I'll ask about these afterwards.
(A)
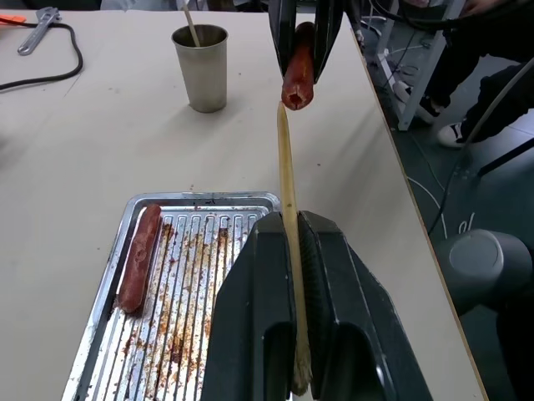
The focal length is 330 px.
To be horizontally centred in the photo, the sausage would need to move right.
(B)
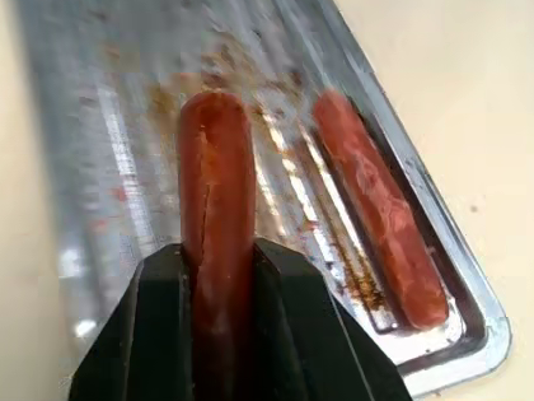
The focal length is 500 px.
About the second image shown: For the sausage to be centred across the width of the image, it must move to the left.
